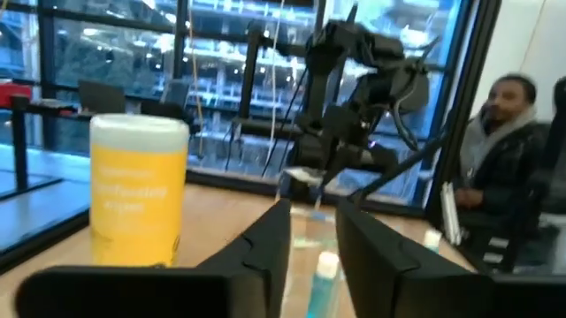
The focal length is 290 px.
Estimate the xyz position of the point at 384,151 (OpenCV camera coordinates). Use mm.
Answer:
(156, -17, 452)

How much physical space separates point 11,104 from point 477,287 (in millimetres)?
2960

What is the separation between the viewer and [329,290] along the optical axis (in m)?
0.323

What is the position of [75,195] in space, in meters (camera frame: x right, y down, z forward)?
(-1.954, 0.314, 2.637)

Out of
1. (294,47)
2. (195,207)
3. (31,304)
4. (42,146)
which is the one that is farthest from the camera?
(42,146)

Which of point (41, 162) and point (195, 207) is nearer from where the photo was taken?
point (195, 207)

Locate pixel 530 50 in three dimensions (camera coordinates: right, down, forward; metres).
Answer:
(2.015, -0.917, 2.336)

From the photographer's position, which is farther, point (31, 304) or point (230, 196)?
point (230, 196)

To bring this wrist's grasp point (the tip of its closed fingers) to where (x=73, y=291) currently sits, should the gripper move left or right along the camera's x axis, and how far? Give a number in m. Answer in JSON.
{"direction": "left", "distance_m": 0.037}

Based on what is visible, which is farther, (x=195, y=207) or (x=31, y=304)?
(x=195, y=207)

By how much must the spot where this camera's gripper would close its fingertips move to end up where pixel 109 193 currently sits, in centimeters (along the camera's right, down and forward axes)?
(-20.3, 1.5, 20.2)

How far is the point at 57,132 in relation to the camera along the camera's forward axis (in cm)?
351.1

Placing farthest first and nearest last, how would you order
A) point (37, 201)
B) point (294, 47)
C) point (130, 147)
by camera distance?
point (37, 201), point (294, 47), point (130, 147)

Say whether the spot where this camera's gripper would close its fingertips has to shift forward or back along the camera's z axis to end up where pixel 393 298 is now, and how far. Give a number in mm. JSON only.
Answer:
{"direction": "back", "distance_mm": 49}

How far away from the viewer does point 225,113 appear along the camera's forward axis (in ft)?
11.419

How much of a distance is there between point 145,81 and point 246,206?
11.057 ft

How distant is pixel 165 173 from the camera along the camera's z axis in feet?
1.079

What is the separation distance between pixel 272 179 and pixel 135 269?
0.845m

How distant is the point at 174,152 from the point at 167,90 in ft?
9.039

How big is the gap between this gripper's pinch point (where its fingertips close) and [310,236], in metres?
0.494

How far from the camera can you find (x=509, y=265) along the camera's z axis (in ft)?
2.470

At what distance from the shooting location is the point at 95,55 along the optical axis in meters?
3.408

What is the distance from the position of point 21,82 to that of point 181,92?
7.423 feet

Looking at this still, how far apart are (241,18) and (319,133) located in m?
3.175

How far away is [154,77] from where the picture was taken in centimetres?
344.7

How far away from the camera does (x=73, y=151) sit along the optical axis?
355.1 cm

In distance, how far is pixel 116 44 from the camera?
3.385 m
